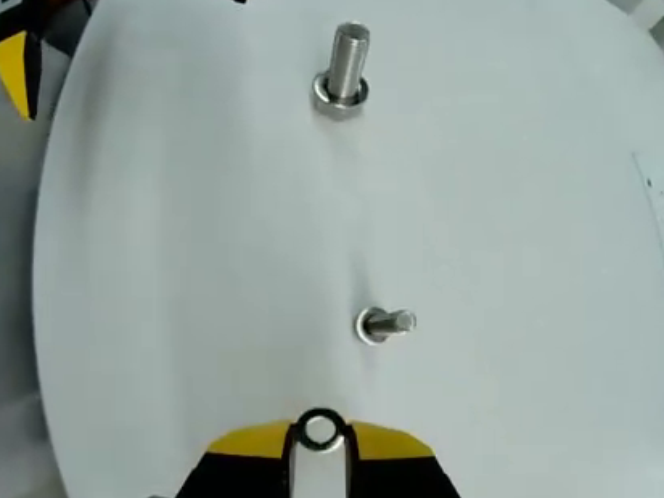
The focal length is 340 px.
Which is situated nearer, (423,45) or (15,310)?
(15,310)

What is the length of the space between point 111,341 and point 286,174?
148 mm

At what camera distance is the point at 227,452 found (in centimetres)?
7.4

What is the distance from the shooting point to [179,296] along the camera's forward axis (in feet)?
0.585

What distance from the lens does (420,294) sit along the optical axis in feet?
0.638

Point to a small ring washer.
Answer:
(322, 431)

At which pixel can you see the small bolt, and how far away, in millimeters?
(383, 325), 159 millimeters

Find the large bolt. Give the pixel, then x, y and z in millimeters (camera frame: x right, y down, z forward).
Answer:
[343, 66], at (8, -106, 178)

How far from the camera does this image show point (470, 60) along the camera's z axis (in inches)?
10.01

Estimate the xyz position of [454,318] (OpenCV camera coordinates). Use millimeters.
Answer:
(74, 41, 193)

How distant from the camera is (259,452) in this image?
76mm

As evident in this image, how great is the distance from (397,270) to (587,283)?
0.166 metres

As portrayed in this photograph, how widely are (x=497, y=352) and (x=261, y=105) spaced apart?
224 mm

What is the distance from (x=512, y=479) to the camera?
171 mm

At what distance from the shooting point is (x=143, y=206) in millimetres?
189

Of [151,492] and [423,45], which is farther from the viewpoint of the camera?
[423,45]

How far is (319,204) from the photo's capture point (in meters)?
0.201

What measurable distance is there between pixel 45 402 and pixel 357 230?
9.27 inches

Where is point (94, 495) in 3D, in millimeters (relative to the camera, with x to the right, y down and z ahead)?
(-152, 158, 136)

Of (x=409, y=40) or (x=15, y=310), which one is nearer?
(x=15, y=310)
